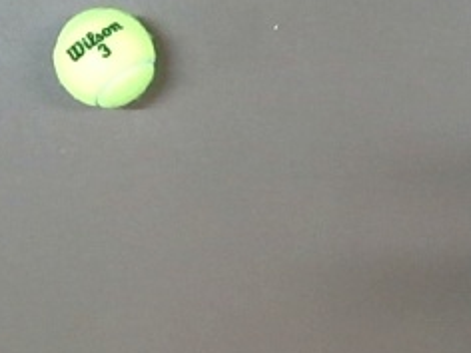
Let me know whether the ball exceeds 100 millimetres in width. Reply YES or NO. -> NO
